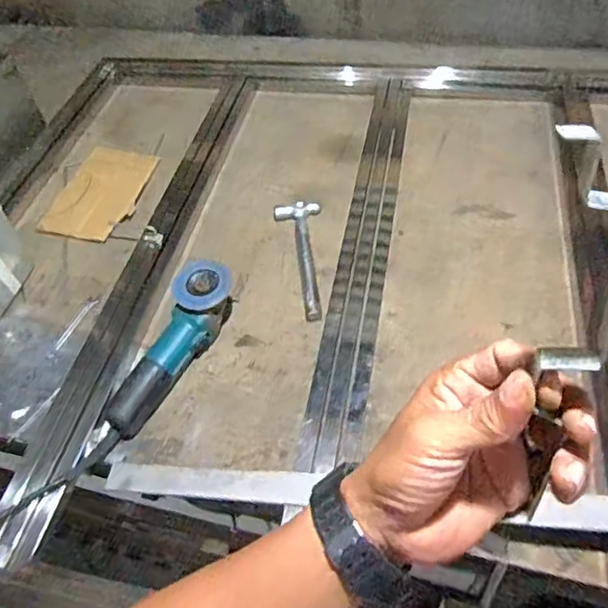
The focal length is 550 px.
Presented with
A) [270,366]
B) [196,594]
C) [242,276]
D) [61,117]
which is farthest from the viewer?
[61,117]

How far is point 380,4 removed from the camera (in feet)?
6.212

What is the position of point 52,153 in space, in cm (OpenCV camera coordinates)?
(-58.5, -35.2, 123.9)

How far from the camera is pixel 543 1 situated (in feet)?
5.661

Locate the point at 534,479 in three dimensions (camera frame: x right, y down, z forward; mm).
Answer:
(128, 96, 316)

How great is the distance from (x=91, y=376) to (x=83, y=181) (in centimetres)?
47.4

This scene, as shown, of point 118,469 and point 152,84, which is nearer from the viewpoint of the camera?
point 118,469

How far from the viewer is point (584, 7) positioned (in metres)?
1.701

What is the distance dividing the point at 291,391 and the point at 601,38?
1.687m

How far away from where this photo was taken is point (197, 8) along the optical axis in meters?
2.097

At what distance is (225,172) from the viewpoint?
1153 mm

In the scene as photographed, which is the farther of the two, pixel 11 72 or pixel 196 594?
pixel 11 72

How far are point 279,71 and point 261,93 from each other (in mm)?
213

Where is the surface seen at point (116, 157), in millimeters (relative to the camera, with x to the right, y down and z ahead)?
(-414, -325, 1180)

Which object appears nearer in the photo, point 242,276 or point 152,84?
point 242,276

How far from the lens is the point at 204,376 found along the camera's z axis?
2.886 ft

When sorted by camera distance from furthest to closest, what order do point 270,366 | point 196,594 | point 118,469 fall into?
1. point 270,366
2. point 118,469
3. point 196,594

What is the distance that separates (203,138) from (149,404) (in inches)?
24.53

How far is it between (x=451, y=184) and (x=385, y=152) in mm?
155

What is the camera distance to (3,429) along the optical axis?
85.8 centimetres

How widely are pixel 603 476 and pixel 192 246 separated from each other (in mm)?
750

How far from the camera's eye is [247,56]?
4.927 ft

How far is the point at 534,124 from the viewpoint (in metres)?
1.162
